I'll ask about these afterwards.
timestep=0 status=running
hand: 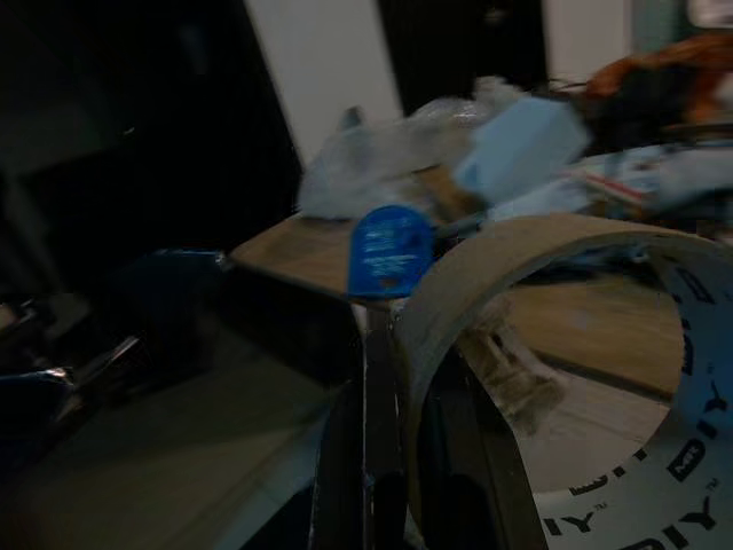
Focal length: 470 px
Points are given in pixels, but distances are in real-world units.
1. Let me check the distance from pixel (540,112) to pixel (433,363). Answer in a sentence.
A straight line from pixel (540,112) to pixel (433,363) would be 404 millimeters long.
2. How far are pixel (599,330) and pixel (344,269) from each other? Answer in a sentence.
The direct distance between pixel (599,330) and pixel (344,269) works out to 239 millimeters.
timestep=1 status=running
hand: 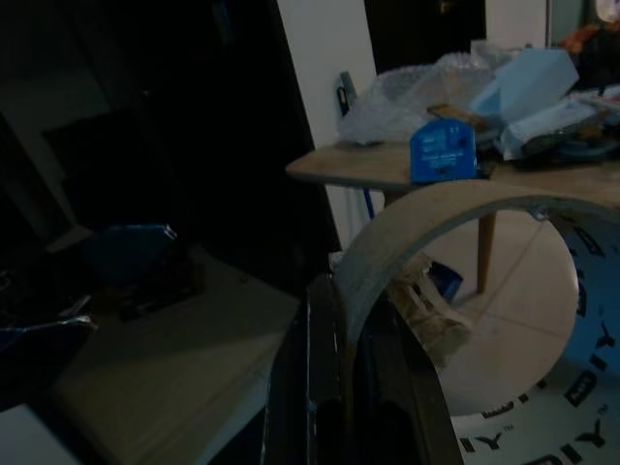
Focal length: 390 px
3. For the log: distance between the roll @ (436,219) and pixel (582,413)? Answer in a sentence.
The straight-line distance between the roll @ (436,219) and pixel (582,413) is 86 millimeters.
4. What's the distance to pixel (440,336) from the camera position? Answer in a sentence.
Measured from the camera, pixel (440,336) is 120 millimeters away.
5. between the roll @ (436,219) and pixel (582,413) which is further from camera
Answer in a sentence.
As for the roll @ (436,219) and pixel (582,413), the farther away is pixel (582,413).
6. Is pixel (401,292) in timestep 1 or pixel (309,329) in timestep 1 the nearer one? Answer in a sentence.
Of pixel (401,292) in timestep 1 and pixel (309,329) in timestep 1, the shallower in depth is pixel (309,329) in timestep 1.
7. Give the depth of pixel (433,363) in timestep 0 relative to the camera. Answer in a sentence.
The distance from the camera to pixel (433,363) in timestep 0 is 77 millimeters.
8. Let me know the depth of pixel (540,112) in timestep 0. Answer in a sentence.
The camera sees pixel (540,112) in timestep 0 at a depth of 419 millimeters.
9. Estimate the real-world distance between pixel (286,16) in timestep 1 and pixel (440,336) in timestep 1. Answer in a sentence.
The 3D distance between pixel (286,16) in timestep 1 and pixel (440,336) in timestep 1 comes to 1055 millimeters.
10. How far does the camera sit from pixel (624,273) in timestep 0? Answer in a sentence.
Pixel (624,273) in timestep 0 sits 318 millimeters from the camera.
